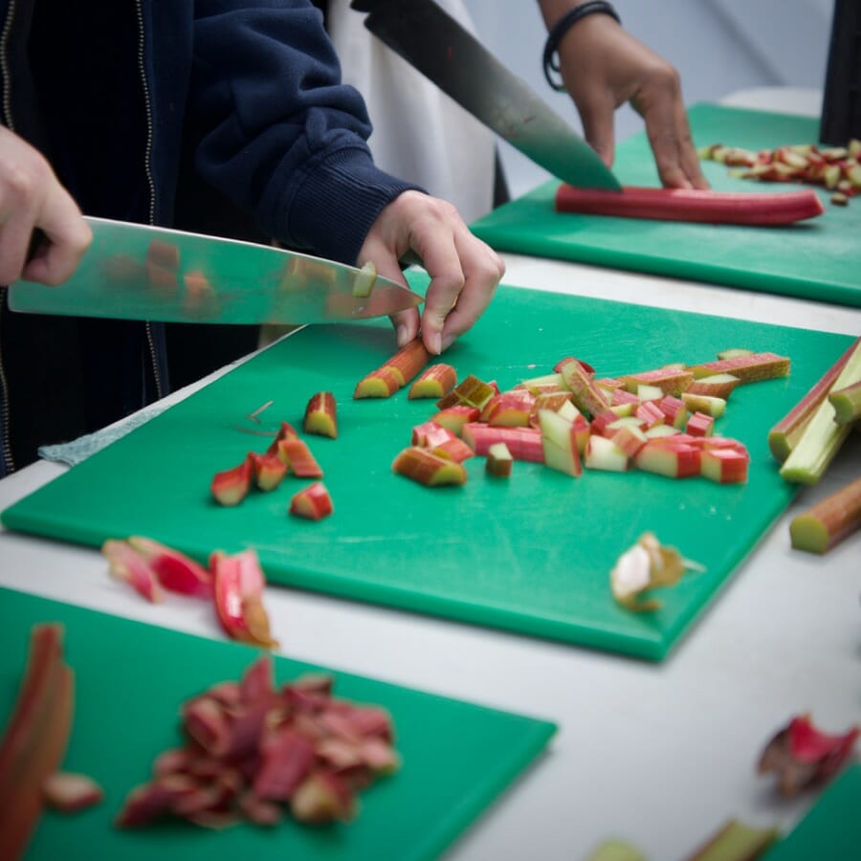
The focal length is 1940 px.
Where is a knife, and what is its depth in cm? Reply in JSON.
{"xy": [207, 282], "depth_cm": 103.5}
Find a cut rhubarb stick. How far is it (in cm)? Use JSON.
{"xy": [692, 205], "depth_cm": 132.8}
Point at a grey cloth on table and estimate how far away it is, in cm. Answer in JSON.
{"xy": [99, 437], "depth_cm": 99.8}
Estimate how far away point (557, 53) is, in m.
1.484
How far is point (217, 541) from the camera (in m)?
0.893
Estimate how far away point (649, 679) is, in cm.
81.8
